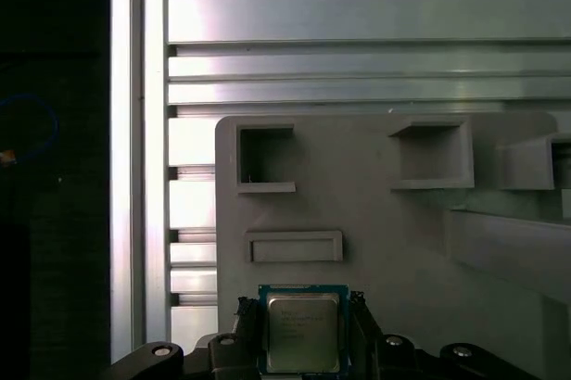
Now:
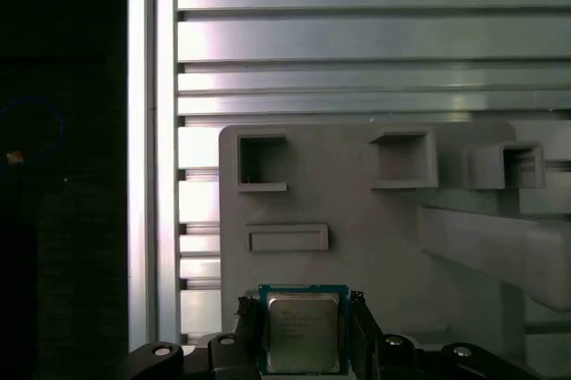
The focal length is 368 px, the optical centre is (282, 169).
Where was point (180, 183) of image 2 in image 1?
[171, 182]
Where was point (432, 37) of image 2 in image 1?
[460, 16]
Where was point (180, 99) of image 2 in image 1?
[171, 86]
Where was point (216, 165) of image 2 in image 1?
[212, 162]
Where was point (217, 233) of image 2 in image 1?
[213, 240]
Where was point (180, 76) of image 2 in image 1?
[171, 60]
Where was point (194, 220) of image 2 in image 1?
[187, 225]
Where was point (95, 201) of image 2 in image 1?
[90, 202]
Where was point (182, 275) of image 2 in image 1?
[172, 289]
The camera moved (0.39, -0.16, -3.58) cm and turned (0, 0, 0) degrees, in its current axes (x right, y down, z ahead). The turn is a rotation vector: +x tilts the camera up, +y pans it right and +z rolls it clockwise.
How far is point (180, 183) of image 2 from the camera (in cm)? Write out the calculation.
In image 1: (171, 182)
Lens distortion: small
Without the rotation = (171, 182) rotated by (0, 0, 0) degrees = (171, 182)
Disparity in x = 171 − 180 = -9 px, too small to triangulate
Estimated depth ≈ 27.0 cm
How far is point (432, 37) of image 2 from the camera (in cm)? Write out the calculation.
In image 1: (460, 16)
Lens distortion: small
Without the rotation = (460, 16) rotated by (0, 0, 0) degrees = (460, 16)
Disparity in x = 460 − 432 = 28 px
Pixels from centre = 460 − 282 = 178 px
Depth = (focal length × move right − pixels from centre × move ahead) ÷ disparity = (368 × 0.39 − 178 × (-3.58)) ÷ 28 = (143.52 − (-637.24)) ÷ 28 = 780.76 ÷ 28 = 27.9 cm
